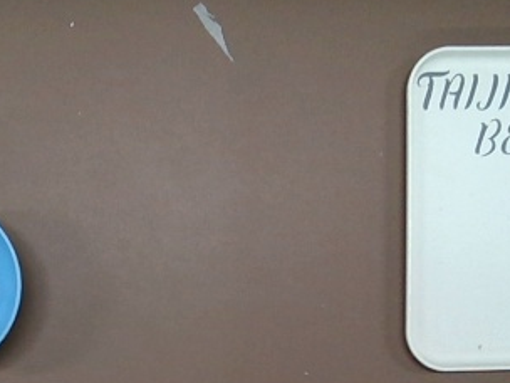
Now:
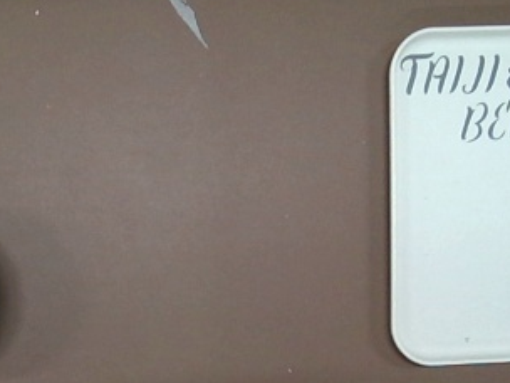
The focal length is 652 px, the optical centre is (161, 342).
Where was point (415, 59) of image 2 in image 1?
[431, 76]
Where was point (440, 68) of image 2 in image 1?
[455, 85]
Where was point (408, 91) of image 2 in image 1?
[425, 106]
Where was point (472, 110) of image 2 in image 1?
[486, 125]
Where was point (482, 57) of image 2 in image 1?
[496, 76]
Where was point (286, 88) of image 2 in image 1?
[307, 101]
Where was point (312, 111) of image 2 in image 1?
[332, 123]
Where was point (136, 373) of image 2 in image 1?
[157, 372]
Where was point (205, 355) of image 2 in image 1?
[224, 356]
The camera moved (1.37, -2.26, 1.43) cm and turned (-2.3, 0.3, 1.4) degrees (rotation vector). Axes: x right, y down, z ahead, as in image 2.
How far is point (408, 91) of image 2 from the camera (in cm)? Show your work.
Same point in image 1: (425, 106)
Lens distortion: small
Corrected for the turn = (425, 106) rotated by (2.3, -0.3, -1.4) degrees = (419, 70)
Shift in y = 70 − 91 = -21 px
Pixels from centre = 70 − 342 = -272 px
Depth = (focal length × move down − pixels from centre × move ahead) / shift = (652 × (-2.26) − (-272) × 1.43) / (-21) = (-1473.52 − (-388.96)) / (-21) = -1084.56 / (-21) = 51.6 cm
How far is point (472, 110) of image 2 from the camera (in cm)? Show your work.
Same point in image 1: (486, 125)
Lens distortion: small
Corrected for the turn = (486, 125) rotated by (2.3, -0.3, -1.4) degrees = (481, 88)
Shift in y = 88 − 110 = -22 px
Pixels from centre = 88 − 342 = -254 px
Depth = (focal length × move down − pixels from centre × move ahead) / shift = (652 × (-2.26) − (-254) × 1.43) / (-22) = (-1473.52 − (-363.22)) / (-22) = -1110.3 / (-22) = 50.5 cm
